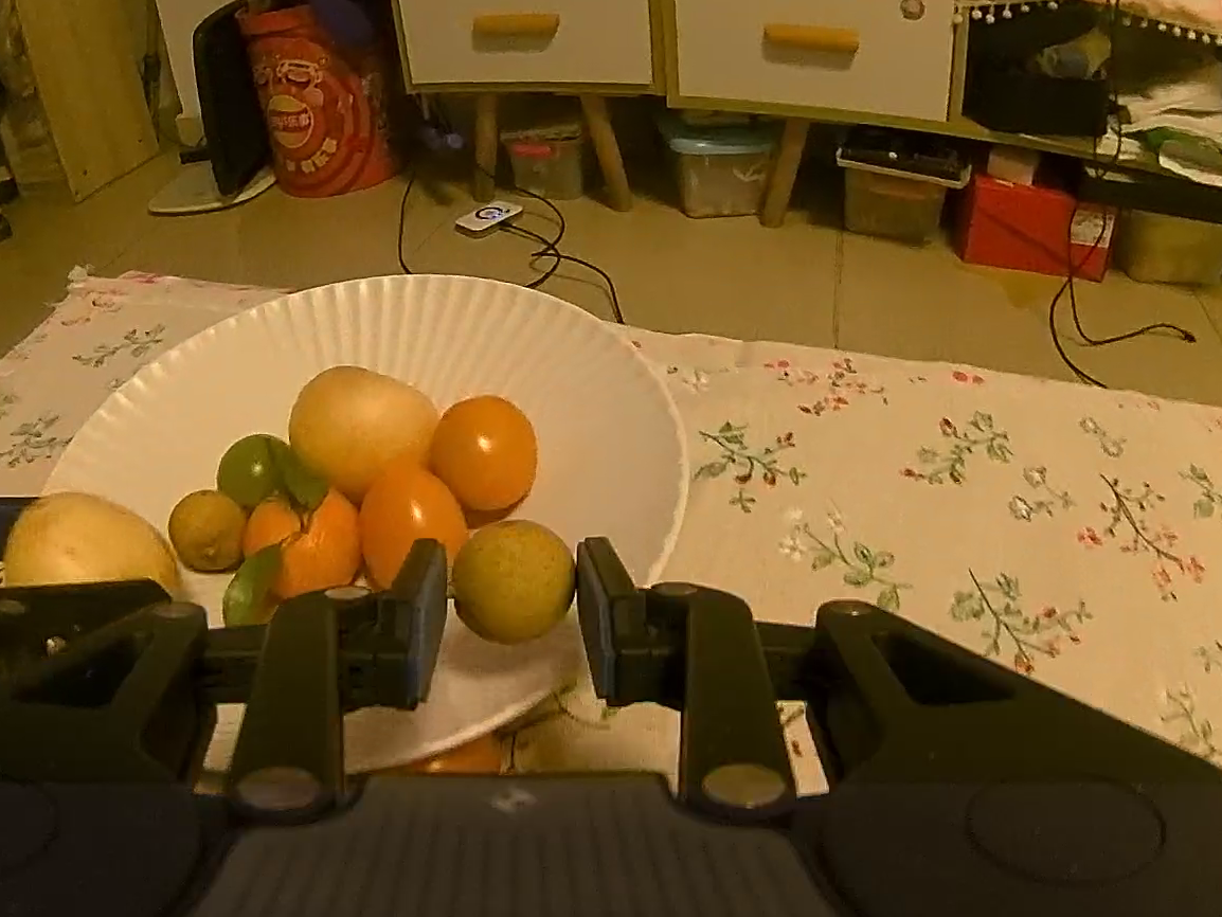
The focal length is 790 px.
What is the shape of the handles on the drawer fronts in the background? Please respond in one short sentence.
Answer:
The handles are straight, elongated horizontal bars.
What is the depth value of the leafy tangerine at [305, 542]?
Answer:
Approx. 22.2 centimetres.
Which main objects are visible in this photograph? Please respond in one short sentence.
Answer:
The photograph shows a black gripper, assorted fruit on a white plate, a floral cloth, cabinets, storage containers, a red bucket and cables.
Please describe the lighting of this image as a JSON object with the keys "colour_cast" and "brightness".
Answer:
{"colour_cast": "warm yellow", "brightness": "somewhat dim"}
